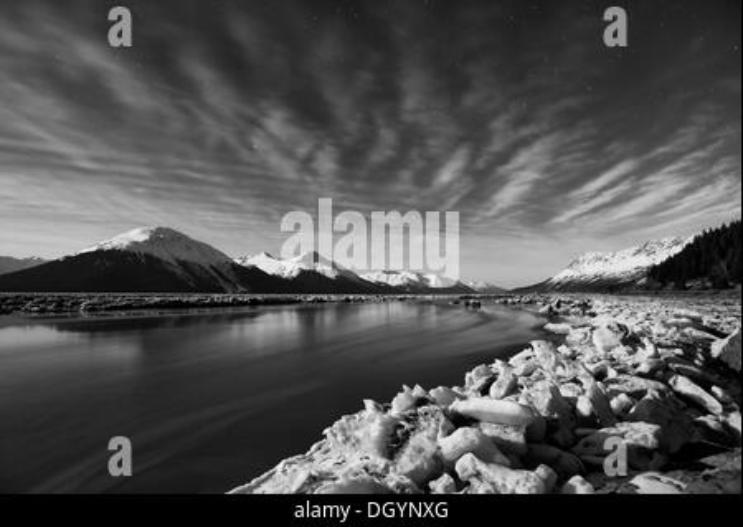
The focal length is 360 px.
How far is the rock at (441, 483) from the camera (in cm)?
466.0
